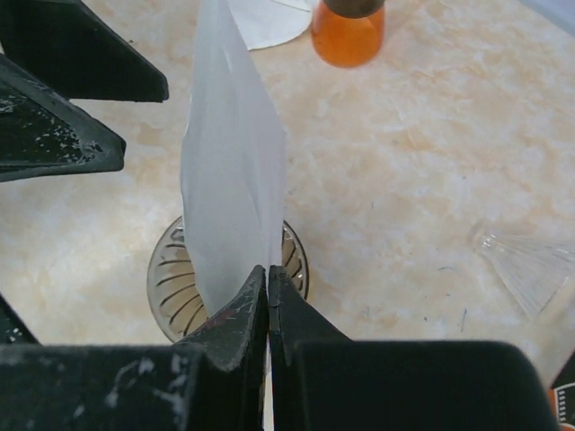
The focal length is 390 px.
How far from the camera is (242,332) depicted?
8.2 centimetres

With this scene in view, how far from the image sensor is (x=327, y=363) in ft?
0.111

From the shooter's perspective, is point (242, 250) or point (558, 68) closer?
point (242, 250)

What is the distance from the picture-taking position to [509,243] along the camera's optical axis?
0.422 m

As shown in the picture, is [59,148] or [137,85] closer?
[59,148]

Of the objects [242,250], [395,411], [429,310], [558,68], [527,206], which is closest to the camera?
[395,411]

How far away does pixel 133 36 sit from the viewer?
51.0 centimetres

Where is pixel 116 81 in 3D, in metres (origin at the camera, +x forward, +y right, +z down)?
(0.195, -0.087, -0.068)

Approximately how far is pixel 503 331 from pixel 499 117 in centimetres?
24.7

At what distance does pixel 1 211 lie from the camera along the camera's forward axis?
0.450 m

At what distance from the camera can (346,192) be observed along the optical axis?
443 millimetres

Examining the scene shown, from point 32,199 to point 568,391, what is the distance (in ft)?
1.964

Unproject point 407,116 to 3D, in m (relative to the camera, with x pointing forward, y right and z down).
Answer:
(0.467, 0.143, -0.119)

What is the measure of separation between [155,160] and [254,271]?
369 millimetres

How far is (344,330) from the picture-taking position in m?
0.404

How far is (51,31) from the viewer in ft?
0.589

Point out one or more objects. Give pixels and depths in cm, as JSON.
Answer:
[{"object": "dripper", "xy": [170, 282], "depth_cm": 27.4}, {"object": "filter", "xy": [232, 153], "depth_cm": 16.4}]

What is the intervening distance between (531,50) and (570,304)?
1.019ft
